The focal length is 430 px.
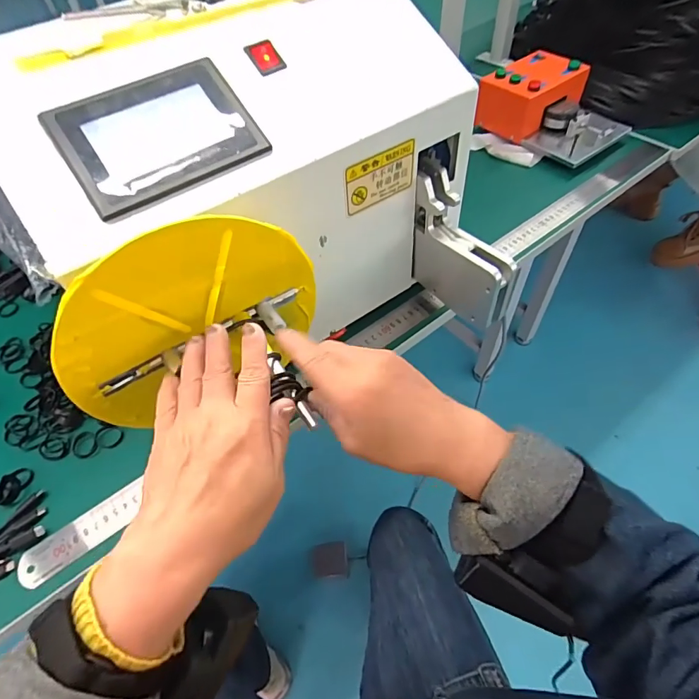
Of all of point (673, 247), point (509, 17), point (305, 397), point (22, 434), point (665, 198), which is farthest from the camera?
point (665, 198)

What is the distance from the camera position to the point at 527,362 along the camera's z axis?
54.86 inches

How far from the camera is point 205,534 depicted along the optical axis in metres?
0.22

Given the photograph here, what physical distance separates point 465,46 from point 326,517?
124.0 centimetres

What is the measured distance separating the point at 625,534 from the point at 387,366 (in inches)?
6.79

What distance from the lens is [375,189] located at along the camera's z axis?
412mm

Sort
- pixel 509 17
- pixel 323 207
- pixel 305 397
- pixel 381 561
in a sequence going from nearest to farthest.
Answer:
1. pixel 305 397
2. pixel 323 207
3. pixel 381 561
4. pixel 509 17

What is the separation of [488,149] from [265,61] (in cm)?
52.5

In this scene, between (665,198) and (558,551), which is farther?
(665,198)

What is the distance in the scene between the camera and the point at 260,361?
27.1cm

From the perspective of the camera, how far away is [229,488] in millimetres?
228

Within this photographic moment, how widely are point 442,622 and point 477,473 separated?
1.174ft

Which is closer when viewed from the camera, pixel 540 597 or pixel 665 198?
pixel 540 597

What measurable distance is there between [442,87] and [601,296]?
153.7 centimetres

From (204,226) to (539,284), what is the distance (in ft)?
3.91

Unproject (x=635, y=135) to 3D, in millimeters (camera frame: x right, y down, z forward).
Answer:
(509, -379, 766)

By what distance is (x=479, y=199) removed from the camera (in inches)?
31.99

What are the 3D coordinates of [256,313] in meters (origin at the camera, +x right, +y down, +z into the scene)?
(-0.076, -0.029, 0.351)

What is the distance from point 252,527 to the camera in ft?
0.77

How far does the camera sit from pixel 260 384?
0.27m

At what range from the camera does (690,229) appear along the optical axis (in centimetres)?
148.4

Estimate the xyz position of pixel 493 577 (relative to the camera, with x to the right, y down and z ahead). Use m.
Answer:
(0.091, 0.144, 0.271)
